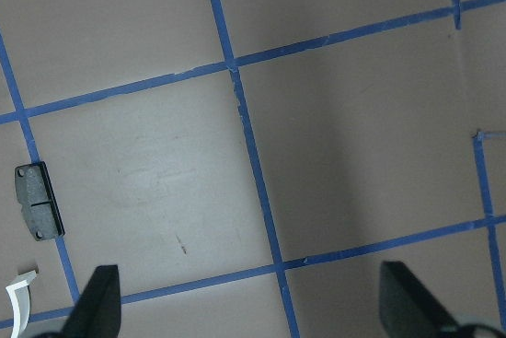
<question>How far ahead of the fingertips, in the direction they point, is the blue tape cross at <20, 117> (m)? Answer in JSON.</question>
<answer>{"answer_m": 0.317}</answer>
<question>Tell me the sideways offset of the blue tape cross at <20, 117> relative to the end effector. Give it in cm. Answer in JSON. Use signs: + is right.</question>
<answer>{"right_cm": -23.0}</answer>
